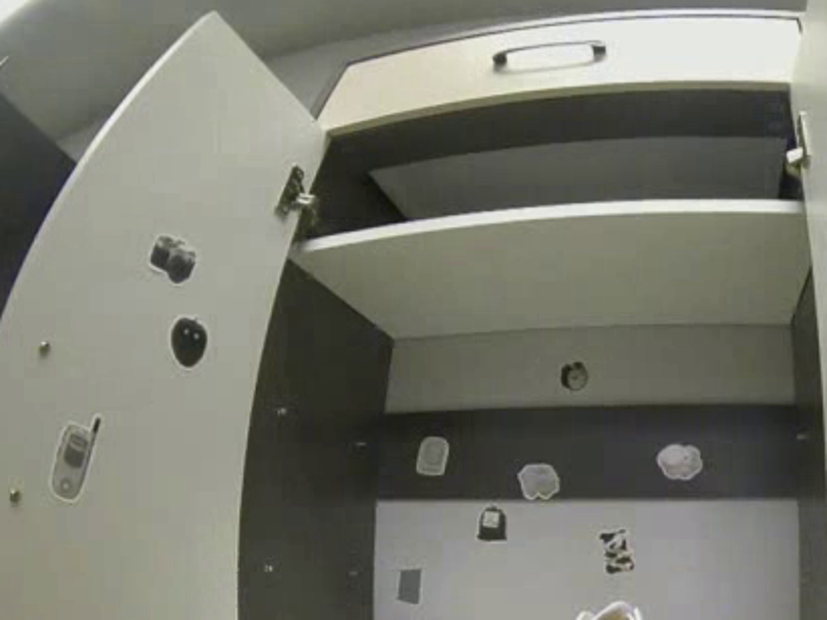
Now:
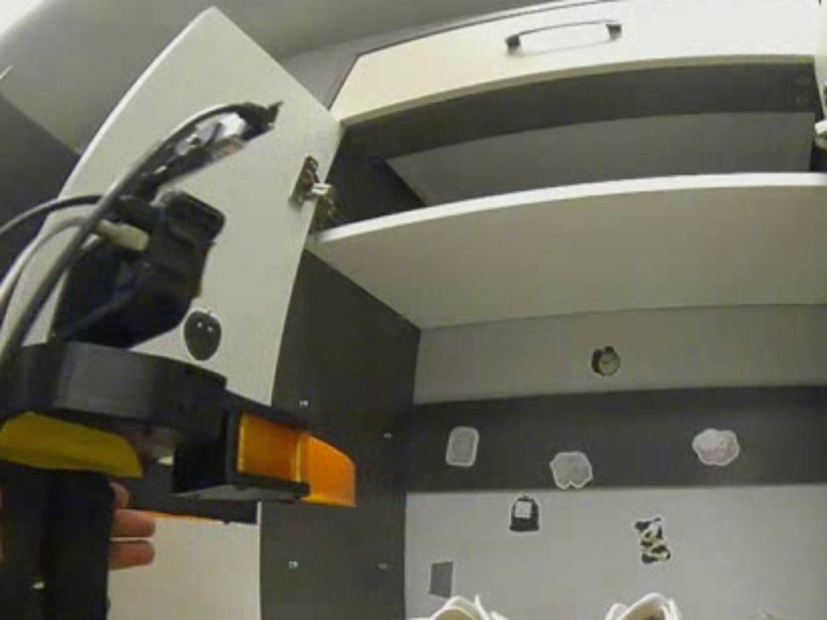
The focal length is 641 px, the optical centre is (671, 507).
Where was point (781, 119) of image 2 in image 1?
[755, 145]
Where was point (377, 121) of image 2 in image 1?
[362, 133]
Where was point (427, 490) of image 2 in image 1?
[397, 498]
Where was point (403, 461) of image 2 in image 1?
[374, 470]
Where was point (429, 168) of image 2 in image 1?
[411, 180]
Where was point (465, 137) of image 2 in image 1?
[448, 152]
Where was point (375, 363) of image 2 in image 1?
[350, 372]
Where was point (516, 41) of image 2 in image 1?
[503, 58]
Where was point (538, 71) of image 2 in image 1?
[522, 90]
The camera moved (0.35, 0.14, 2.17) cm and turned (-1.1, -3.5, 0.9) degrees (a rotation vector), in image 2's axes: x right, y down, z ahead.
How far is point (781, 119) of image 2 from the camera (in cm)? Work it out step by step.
Same point in image 1: (755, 145)
Lens distortion: too large to triangulate
Depth by eye: about 53.7 cm
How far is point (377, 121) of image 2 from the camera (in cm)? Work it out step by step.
Same point in image 1: (362, 133)
Lens distortion: too large to triangulate
Depth by eye: about 49.1 cm
